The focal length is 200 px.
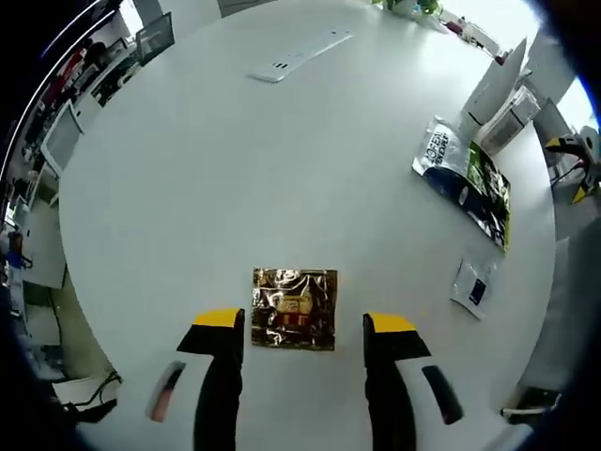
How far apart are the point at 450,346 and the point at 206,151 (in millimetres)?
309

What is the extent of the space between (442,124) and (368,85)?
10.9 cm

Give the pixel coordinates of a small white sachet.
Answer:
[472, 288]

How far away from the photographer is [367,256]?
0.479 feet

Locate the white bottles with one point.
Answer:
[502, 94]

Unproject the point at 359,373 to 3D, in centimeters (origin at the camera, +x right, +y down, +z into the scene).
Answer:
(4.4, 11.8, 12.1)

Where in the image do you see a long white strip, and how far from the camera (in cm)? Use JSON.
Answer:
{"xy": [299, 56], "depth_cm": 22.8}

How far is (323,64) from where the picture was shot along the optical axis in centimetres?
21.9

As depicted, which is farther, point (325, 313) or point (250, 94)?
point (250, 94)

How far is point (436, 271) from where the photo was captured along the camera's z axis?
0.458ft

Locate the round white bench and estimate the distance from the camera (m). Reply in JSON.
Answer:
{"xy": [189, 169], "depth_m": 0.175}

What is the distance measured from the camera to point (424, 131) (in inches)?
7.04

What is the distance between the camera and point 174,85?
234 millimetres

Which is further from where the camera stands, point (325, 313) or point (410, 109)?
point (410, 109)

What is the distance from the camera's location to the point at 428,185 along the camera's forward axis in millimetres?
160

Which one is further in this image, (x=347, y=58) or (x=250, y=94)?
(x=347, y=58)

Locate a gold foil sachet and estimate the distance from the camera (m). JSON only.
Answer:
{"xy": [294, 307], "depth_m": 0.137}

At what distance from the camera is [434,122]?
18.2 cm

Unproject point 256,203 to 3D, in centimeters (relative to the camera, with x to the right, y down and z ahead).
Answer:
(-4.0, -1.8, 16.1)

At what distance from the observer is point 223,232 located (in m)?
0.156

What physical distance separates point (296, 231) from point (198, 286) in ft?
0.312

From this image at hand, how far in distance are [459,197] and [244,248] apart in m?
0.207
